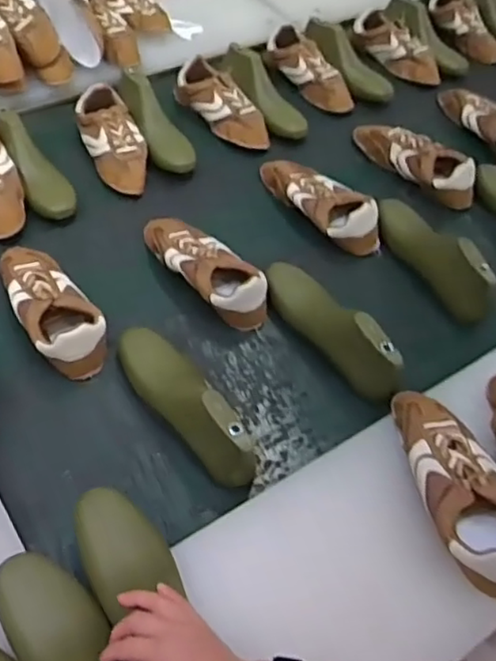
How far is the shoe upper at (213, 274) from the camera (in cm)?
96.9
